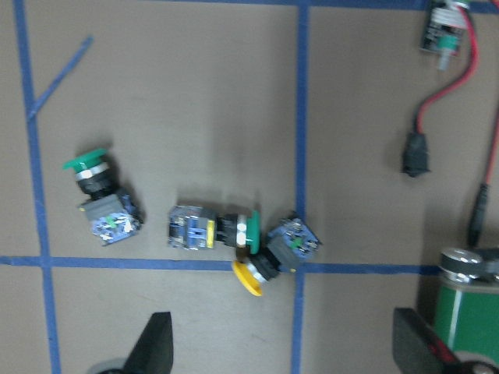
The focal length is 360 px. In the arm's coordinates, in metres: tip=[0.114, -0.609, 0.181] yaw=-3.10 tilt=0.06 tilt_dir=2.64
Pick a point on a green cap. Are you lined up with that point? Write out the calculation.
Green cap: at (89, 160)
Where the gripper would land: (258, 230)
Offset right in the image ≈ -0.137 m
Offset up in the image ≈ 0.064 m
Image right, in the arm's axes = (cos(yaw), sin(yaw)) = (cos(-3.10), sin(-3.10)) = (-0.999, -0.042)
Image up, in the arm's axes = (-sin(yaw), cos(yaw)) = (0.042, -0.999)
Move = offset right × image right + offset up × image up = -0.137 × (-0.999, -0.042) + 0.064 × (0.042, -0.999) = (0.140, -0.058) m
Target = tip + move = (0.114, -0.609) + (0.140, -0.058) = (0.254, -0.667) m
Distance to move = √(0.140² + (-0.058)²) = 0.152 m
Lined up (within 0.02 m)? 0.152 ≥ 0.02, so no
